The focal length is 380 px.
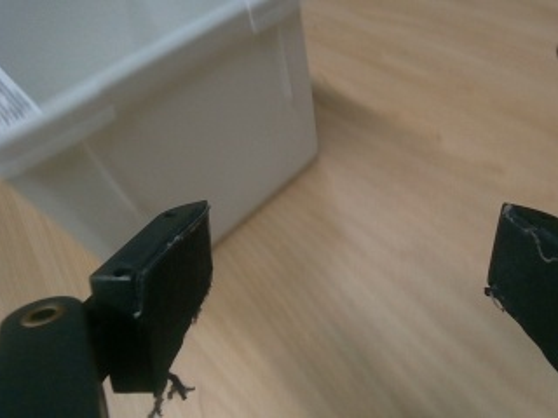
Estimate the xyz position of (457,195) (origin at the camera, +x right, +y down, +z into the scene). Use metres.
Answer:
(0.115, -0.008, 0.233)

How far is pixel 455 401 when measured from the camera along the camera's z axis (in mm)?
164

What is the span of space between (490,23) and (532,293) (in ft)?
1.236

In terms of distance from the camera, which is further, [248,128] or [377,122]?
[377,122]

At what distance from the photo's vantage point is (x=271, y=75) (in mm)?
202

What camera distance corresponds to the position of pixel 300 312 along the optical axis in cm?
20.7

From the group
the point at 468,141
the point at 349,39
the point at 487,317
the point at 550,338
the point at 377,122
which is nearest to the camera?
the point at 550,338

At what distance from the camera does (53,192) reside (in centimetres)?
15.7

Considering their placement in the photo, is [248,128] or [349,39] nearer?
[248,128]

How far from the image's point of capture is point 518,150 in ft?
0.806

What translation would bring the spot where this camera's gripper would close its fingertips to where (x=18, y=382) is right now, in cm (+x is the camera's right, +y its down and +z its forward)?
(-5.2, 1.6, -6.0)

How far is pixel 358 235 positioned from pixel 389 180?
50 millimetres

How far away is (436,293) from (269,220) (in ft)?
0.372

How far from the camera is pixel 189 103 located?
6.92 inches

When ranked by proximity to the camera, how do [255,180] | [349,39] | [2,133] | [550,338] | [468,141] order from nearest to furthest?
[550,338]
[2,133]
[255,180]
[468,141]
[349,39]

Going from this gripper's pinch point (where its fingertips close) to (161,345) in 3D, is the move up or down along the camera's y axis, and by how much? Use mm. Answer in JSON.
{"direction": "down", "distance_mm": 19}

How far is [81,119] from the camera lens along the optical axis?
0.144 metres

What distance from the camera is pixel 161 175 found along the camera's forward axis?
0.613 feet

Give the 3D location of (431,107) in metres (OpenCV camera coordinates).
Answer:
(0.122, -0.081, 0.292)

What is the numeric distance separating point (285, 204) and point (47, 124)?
14.9cm

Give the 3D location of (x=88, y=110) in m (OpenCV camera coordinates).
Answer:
(-0.069, -0.036, 0.144)

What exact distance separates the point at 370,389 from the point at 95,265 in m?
0.189

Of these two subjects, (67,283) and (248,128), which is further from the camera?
(67,283)

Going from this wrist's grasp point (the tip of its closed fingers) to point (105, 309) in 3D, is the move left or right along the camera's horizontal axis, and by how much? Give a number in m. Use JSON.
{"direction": "left", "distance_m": 0.049}

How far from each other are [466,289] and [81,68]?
351 mm

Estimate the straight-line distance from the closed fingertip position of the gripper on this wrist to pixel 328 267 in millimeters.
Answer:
114

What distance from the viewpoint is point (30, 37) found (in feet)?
1.038
